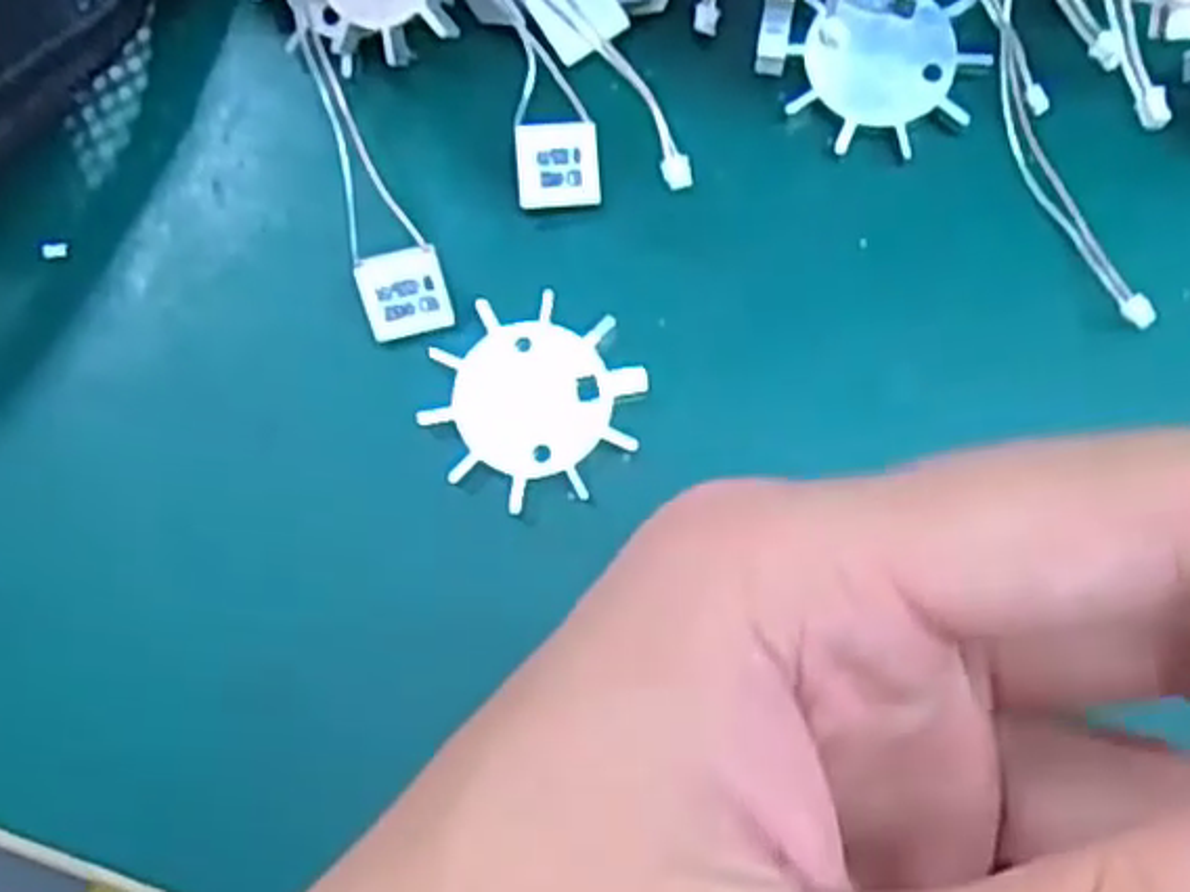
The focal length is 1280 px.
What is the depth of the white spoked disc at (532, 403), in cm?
23.7
